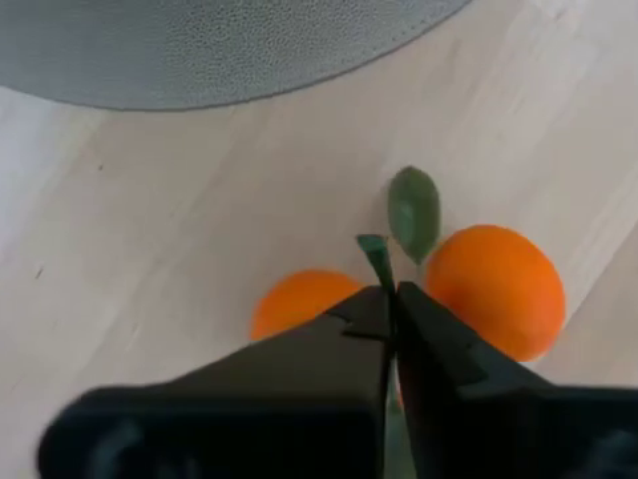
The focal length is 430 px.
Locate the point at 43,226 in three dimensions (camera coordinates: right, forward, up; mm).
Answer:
(-102, 161, 5)

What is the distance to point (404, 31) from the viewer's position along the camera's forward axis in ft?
0.505

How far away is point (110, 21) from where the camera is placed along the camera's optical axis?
0.159 meters

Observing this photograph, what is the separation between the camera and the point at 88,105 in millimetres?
159

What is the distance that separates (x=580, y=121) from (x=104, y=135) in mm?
175

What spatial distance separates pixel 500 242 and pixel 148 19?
0.481ft

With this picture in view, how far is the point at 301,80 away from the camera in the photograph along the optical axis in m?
0.156

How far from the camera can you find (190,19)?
15.7 cm

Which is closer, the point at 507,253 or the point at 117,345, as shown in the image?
the point at 507,253

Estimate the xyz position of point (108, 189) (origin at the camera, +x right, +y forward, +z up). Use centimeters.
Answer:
(-7.7, 16.0, 1.8)

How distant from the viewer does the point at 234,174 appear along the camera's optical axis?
0.158 metres

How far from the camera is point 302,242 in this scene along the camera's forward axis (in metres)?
0.157

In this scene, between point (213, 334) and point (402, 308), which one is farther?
point (213, 334)

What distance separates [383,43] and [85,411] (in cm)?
15.2

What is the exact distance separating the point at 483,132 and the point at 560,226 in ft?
0.146

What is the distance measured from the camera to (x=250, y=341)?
0.157m

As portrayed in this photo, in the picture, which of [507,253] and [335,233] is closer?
[507,253]

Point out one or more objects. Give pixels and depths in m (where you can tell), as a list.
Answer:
- thin green stem (375,256)
- grey mat (177,53): 0.158 m
- leaf (416,212): 0.143 m
